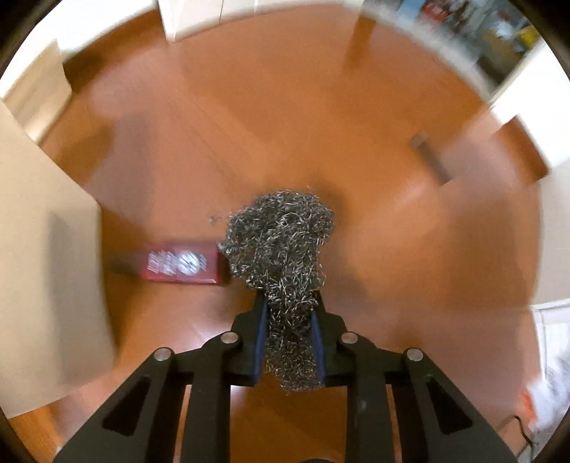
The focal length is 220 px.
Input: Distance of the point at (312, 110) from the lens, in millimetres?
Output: 235 millimetres
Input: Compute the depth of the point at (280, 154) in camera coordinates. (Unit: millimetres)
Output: 213 millimetres
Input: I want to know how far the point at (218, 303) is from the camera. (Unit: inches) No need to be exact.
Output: 7 inches
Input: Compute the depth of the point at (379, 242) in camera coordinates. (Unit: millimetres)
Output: 198 millimetres
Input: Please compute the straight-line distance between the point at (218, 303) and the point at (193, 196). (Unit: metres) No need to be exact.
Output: 0.10 metres
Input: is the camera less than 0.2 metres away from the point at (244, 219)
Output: Yep
